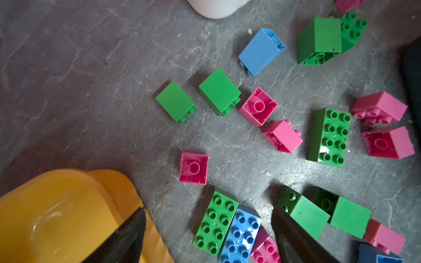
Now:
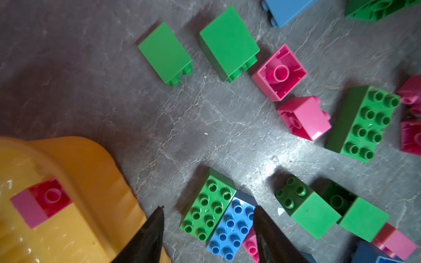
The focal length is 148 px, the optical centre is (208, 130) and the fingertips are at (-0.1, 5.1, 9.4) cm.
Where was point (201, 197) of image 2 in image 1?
[209, 211]
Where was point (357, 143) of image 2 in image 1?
[328, 152]
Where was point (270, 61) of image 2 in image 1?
[250, 98]
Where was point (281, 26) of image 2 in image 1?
[254, 75]
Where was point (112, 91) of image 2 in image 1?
[134, 131]
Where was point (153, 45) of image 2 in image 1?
[166, 96]
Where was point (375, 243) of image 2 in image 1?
[368, 241]
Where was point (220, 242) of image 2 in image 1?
[230, 254]
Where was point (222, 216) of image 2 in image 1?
[229, 228]
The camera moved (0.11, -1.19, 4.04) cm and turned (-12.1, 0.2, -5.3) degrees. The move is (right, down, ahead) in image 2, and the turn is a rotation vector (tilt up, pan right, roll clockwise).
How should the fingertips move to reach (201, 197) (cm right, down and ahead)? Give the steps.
Match in image 1: (209, 211)
Lens distortion: small, but non-square pixels can throw off triangulation
Estimated depth ≈ 14.7 cm
Right of the camera ≈ -0.8 cm
Down from the camera ≈ 6.2 cm
From the fingertips = (right, down, depth) − fingertips = (-0.8, 6.2, 14.7) − (-0.1, 5.1, 9.4) = (-0.7, 1.1, 5.3) cm
Between the fingers? no
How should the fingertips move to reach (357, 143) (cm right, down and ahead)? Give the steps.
Match in image 1: (328, 152)
Lens distortion: small
Without the rotation = (328, 152) rotated by (12.1, -0.2, 5.3) degrees = (324, 131)
Disparity in x = 324 − 357 = -33 px
Pixels from centre = 324 − 208 = 116 px
Depth = (focal length × move right − pixels from centre × move ahead) ÷ disparity = (148 × 0.11 − 116 × 4.04) ÷ (-33) = (16.28 − 468.64) ÷ (-33) = -452.36 ÷ (-33) = 13.7 cm
Right of the camera = (x − centre x) × depth ÷ focal length = (357 − 208) × 13.7 ÷ 148 = 13.8 cm
Down from the camera = (y − centre y) × depth ÷ focal length = (143 − 130) × 13.7 ÷ 148 = 1.2 cm
From the fingertips = (right, down, depth) − fingertips = (13.8, 1.2, 13.7) − (-0.1, 5.1, 9.4) = (13.9, -3.9, 4.3) cm
Between the fingers? no
